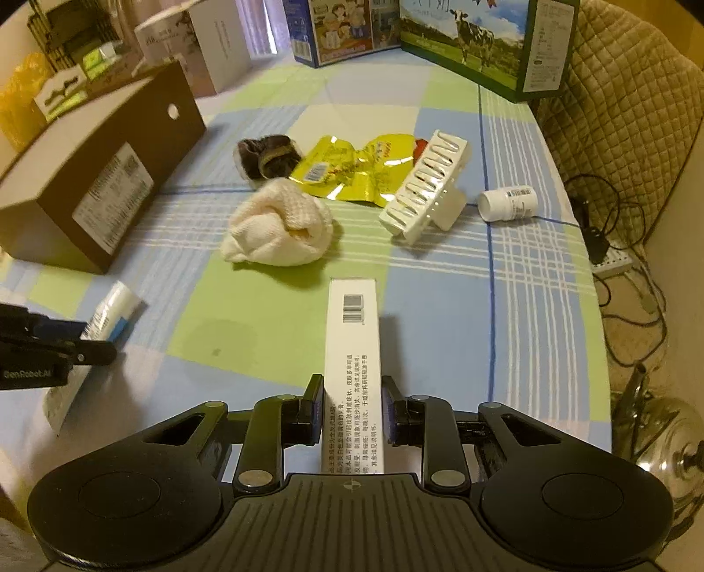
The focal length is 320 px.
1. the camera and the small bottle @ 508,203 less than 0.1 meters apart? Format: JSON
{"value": false}
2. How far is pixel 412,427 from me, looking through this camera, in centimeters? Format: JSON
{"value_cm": 9.5}
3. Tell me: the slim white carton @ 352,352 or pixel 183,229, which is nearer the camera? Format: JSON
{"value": "slim white carton @ 352,352"}
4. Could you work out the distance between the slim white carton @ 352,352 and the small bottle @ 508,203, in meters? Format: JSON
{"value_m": 0.182}
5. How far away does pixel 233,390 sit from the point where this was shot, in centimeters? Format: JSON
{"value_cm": 19.7}
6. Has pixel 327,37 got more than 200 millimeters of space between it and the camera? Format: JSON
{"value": true}
